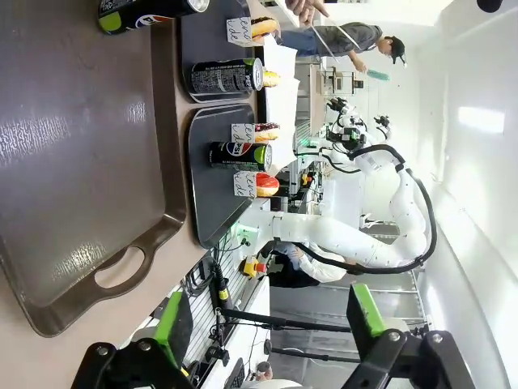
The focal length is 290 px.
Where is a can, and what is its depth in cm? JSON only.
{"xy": [251, 157], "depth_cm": 50.2}
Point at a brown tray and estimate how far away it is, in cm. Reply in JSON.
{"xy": [92, 185], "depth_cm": 28.0}
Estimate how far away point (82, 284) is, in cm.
26.4
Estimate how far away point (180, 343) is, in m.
0.11
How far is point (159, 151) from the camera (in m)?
0.39
